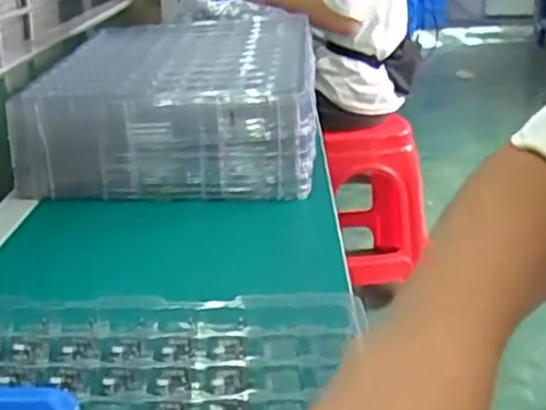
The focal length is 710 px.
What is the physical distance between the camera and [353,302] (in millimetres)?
457

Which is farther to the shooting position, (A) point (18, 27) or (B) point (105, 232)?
(A) point (18, 27)

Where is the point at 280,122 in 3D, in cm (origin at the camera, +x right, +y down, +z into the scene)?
(0.6, -7.7, 67.3)

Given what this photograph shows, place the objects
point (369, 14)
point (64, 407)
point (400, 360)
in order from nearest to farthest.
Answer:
point (400, 360)
point (64, 407)
point (369, 14)

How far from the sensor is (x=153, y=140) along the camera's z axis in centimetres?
68.4

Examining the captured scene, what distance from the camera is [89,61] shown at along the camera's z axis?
83.8 centimetres

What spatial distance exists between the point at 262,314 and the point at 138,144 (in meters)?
0.29

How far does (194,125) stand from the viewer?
2.224 ft

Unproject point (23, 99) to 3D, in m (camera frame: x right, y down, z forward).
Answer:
(-0.245, -0.104, 0.683)

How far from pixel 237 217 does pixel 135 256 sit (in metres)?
0.11

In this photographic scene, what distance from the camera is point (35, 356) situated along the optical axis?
1.456 ft

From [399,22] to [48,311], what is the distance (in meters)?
1.69

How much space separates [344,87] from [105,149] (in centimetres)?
122.7

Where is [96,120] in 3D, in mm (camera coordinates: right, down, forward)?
(-171, -81, 677)

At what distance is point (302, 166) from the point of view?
69.1cm

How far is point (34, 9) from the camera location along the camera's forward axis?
2.72 metres

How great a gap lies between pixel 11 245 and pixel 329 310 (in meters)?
0.35

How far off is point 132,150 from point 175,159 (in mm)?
43

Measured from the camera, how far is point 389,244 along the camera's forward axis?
2.17 meters

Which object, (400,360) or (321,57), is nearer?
(400,360)

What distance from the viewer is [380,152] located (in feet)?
6.18

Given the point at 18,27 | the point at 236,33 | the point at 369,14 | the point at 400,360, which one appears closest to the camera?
the point at 400,360

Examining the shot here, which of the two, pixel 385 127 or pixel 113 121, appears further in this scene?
pixel 385 127
